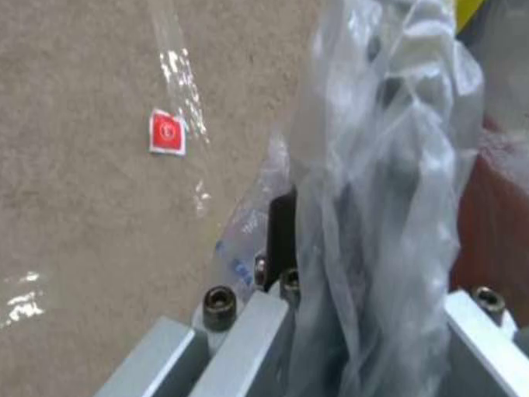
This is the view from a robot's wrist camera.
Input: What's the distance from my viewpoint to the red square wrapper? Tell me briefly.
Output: About 52.4 centimeters.
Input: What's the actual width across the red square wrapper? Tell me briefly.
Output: Just about 4.7 centimeters.
